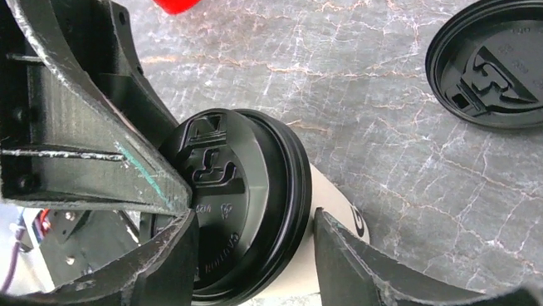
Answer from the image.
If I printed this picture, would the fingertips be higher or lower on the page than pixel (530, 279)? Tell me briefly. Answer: In the picture, the fingertips appear higher than pixel (530, 279).
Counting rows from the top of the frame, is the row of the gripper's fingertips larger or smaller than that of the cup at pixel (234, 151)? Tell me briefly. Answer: The row number is larger for the gripper's fingertips.
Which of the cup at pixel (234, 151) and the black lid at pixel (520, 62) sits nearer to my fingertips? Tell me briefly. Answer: The closer one is the cup.
